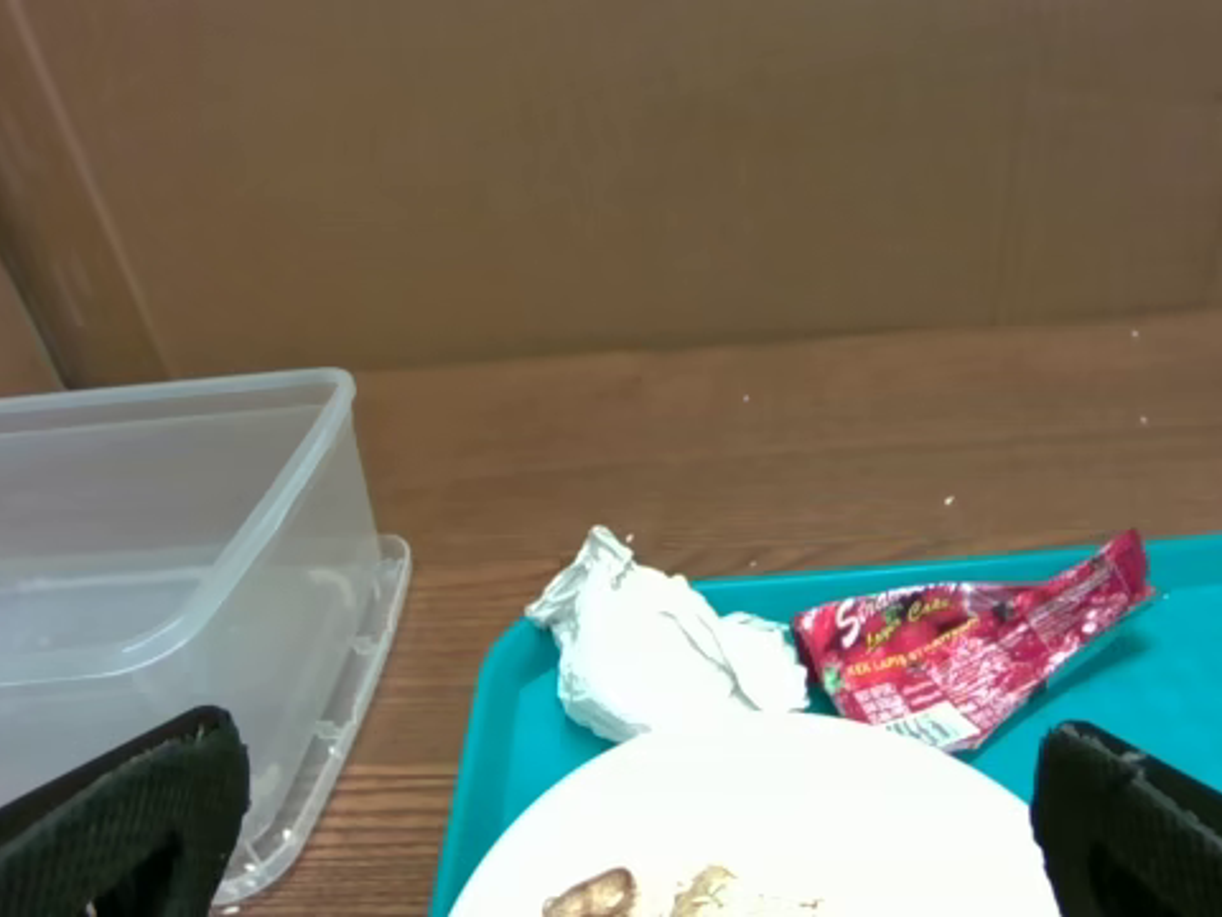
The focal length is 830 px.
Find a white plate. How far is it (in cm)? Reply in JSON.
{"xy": [821, 803], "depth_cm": 25.5}
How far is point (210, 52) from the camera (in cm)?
53.8
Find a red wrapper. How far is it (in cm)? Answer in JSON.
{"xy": [933, 658], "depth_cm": 30.2}
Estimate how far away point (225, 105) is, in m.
0.555
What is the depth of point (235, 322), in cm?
63.8
